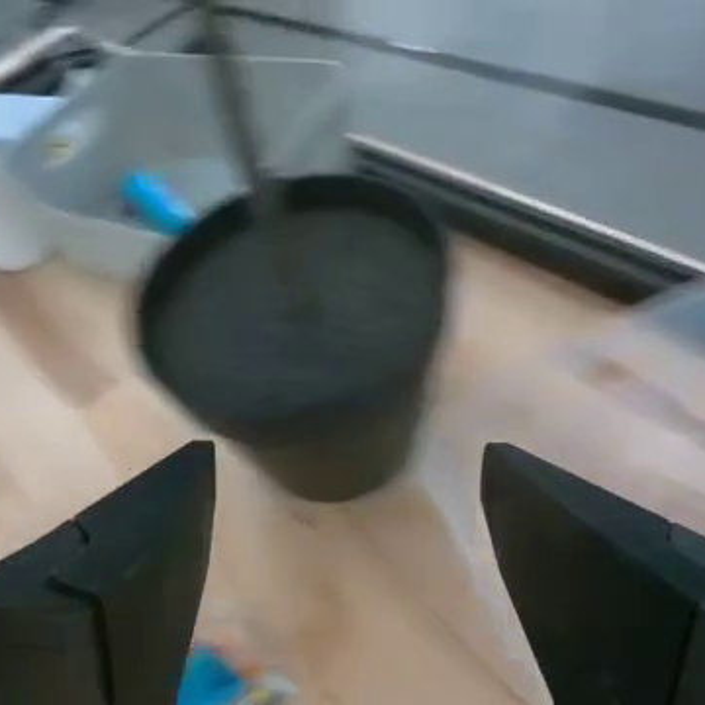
Along the tool axis, the dark pot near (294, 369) sits beyond the tool tip by 0.114 metres.
With respect to the gripper tips, the lateral displacement of the dark pot is 0.010 metres to the left.
